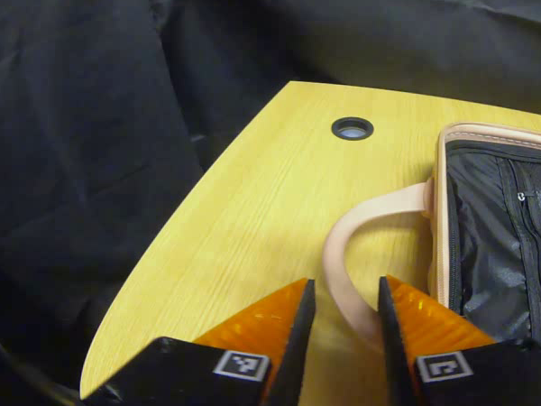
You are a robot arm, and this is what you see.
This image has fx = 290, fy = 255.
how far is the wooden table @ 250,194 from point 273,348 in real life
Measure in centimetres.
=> About 16.3 centimetres, straight-line.
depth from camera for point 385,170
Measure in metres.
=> 0.243 metres.
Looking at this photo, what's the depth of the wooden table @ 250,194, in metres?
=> Roughly 0.241 metres from the viewpoint.
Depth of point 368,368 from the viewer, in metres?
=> It's about 0.130 metres away.
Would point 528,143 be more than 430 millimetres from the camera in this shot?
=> No.
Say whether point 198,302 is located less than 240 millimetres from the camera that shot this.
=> Yes.
